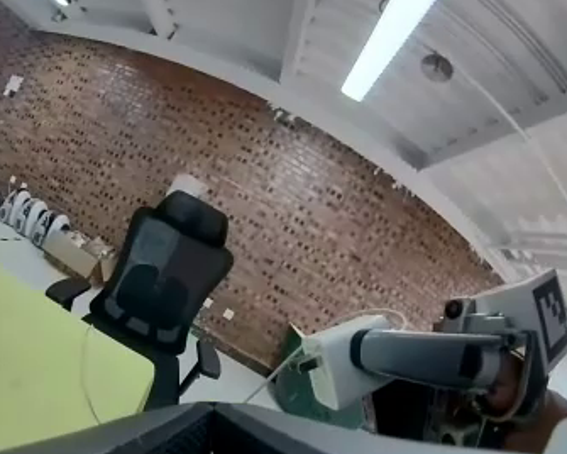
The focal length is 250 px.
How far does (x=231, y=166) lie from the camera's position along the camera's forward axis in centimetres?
248.5

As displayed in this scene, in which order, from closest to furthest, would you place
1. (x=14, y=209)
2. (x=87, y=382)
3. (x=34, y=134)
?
(x=87, y=382)
(x=14, y=209)
(x=34, y=134)

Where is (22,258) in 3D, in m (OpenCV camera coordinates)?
(-2.183, 0.165, 1.449)

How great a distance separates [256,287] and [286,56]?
2144 millimetres

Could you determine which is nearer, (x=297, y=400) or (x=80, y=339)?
(x=80, y=339)

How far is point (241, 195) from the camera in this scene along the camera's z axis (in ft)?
8.125

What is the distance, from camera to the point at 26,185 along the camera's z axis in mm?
2063

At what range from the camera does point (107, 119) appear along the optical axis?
7.592ft

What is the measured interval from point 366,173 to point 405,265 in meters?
1.011

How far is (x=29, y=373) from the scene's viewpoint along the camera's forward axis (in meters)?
0.195

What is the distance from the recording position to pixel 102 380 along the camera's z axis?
0.929 feet

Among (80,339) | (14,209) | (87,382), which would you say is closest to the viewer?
(87,382)

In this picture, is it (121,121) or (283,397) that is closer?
(283,397)

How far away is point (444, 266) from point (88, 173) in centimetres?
400.3

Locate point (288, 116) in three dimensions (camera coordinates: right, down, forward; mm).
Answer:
(81, -1124, 2632)

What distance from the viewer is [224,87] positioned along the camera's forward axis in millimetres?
2552

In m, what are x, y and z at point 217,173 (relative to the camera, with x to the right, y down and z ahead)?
(-0.621, -0.534, 2.459)

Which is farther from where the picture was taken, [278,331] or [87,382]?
[278,331]

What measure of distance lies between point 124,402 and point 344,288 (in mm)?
2458

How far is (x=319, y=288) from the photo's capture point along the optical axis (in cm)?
251.3

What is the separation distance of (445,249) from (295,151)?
77.06 inches

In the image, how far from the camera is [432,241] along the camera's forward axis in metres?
2.793

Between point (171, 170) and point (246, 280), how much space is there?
4.337 ft
